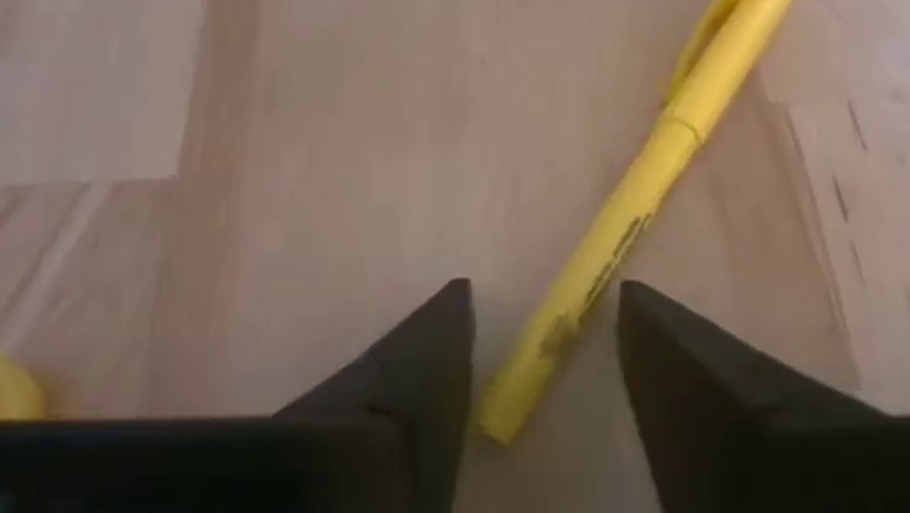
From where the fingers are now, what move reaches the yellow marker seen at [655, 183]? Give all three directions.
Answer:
1.9 cm right, 2.5 cm up, 0.1 cm forward
